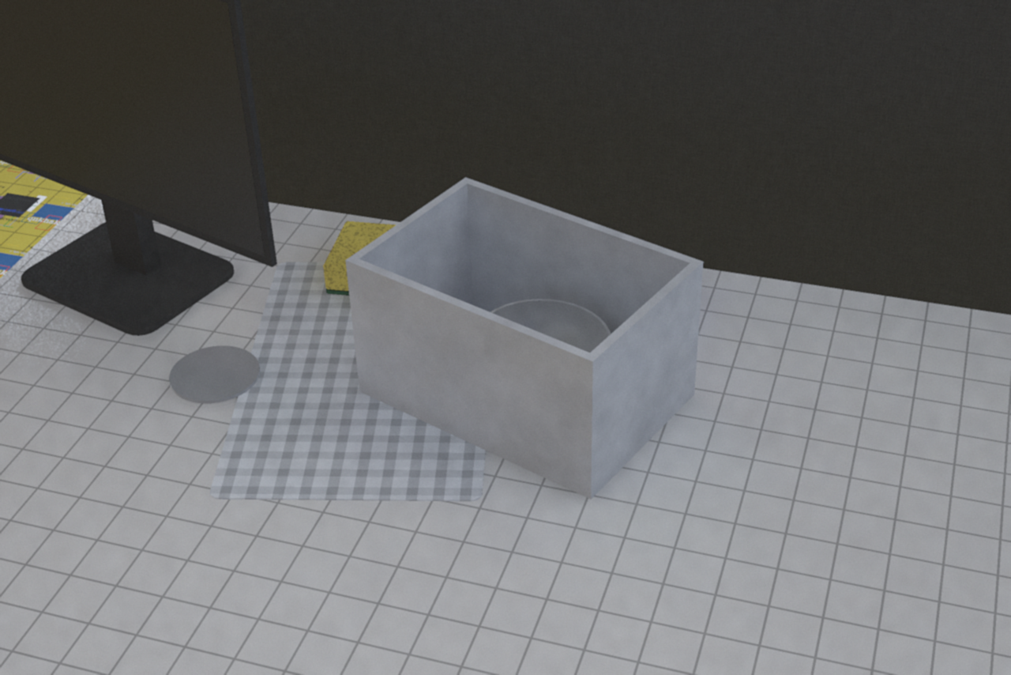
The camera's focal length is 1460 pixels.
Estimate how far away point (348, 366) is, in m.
1.614
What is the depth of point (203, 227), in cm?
162.1
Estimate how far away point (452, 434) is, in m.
1.515
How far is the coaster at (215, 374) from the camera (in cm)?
162.4
